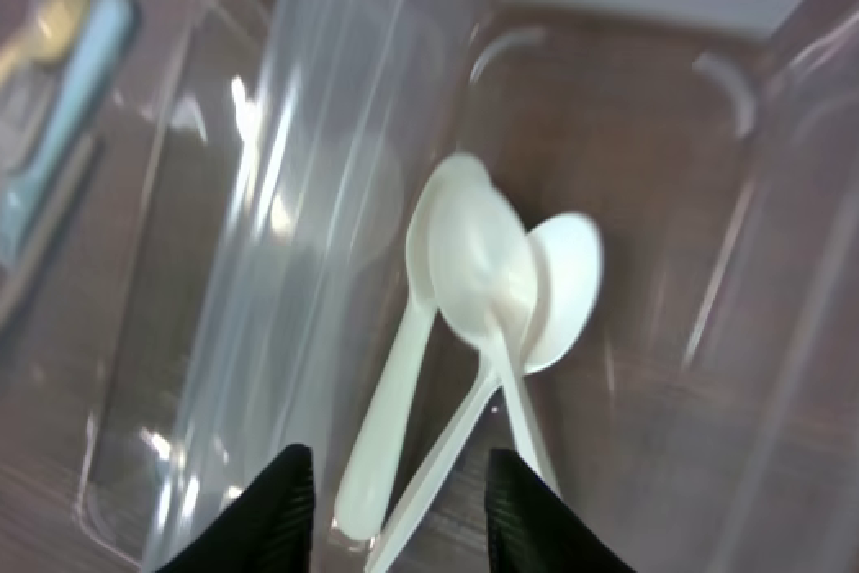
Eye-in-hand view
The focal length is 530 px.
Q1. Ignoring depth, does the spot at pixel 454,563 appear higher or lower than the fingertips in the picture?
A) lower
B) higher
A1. A

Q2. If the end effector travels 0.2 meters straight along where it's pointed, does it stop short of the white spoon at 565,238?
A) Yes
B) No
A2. B

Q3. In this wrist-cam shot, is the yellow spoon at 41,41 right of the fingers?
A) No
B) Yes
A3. A

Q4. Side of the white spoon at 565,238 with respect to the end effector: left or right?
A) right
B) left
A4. A

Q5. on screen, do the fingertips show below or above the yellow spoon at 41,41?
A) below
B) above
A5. A

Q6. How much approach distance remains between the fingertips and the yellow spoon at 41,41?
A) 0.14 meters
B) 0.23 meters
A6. B

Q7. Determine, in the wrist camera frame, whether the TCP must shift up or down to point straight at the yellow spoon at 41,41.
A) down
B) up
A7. B

